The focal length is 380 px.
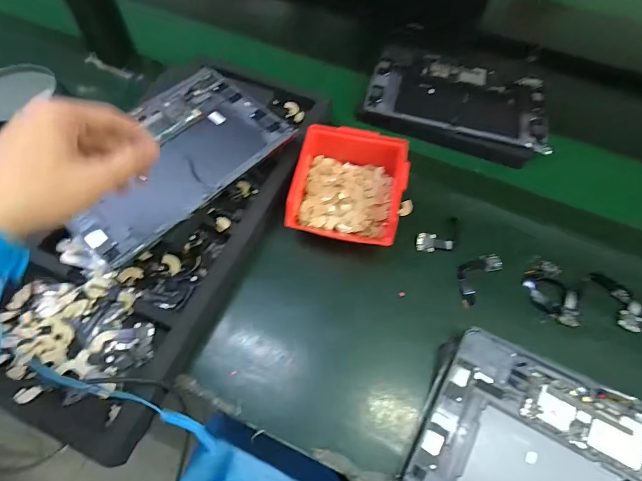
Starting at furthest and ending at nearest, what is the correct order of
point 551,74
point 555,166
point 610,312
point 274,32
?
point 274,32, point 555,166, point 551,74, point 610,312

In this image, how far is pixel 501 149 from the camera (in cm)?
50.1

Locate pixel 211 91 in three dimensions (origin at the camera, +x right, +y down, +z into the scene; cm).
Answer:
(-14.2, -19.2, 48.6)

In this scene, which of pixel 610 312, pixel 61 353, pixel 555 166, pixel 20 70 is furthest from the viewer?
pixel 555 166

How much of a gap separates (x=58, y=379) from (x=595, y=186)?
2.415 ft

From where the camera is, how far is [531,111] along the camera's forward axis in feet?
1.781

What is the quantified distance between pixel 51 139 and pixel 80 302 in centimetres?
20.6

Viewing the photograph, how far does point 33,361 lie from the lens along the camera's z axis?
0.365 metres

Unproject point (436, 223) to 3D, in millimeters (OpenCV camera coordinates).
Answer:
(144, -21, 467)

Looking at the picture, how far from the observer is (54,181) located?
0.250m

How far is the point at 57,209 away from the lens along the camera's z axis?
25.7cm

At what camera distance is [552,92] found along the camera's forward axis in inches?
22.17

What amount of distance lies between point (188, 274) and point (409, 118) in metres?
0.352

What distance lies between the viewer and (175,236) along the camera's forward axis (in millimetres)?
399

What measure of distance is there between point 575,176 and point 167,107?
0.637 m

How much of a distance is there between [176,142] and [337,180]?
201 mm

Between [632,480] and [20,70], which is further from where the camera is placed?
[20,70]

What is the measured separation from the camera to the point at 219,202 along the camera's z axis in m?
0.461

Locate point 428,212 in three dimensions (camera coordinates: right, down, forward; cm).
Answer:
(13.5, -3.5, 47.2)

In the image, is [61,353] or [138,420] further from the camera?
[61,353]

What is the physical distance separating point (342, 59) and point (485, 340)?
2.357 ft

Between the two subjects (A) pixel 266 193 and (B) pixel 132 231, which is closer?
(B) pixel 132 231

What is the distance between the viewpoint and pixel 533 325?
418mm
